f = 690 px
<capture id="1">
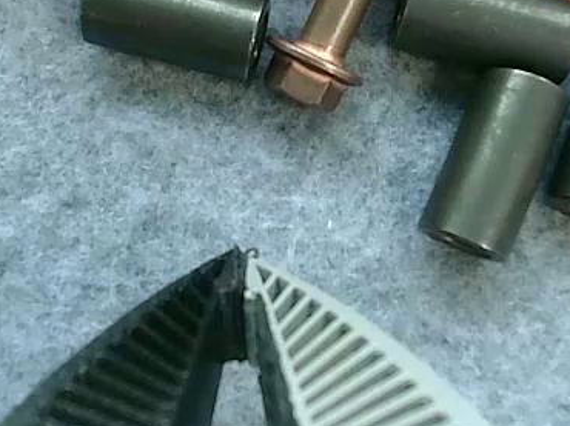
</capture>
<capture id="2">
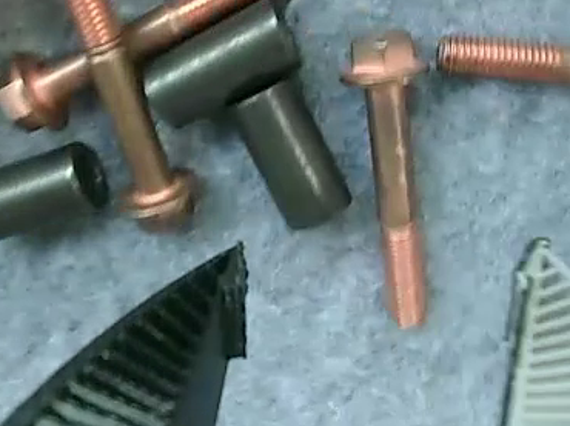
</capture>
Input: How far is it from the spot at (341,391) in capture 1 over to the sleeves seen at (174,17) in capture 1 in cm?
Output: approximately 7.3cm
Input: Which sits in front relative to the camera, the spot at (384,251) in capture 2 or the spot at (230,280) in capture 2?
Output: the spot at (230,280) in capture 2
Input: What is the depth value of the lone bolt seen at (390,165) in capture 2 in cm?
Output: approximately 16.0cm
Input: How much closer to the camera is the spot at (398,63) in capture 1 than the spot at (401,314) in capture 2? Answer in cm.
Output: 3.9cm
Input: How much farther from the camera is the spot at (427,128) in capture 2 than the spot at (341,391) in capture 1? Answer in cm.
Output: 7.4cm
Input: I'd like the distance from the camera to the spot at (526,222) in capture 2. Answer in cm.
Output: approximately 17.3cm
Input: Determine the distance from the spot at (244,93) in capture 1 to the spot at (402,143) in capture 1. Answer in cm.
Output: approximately 3.4cm
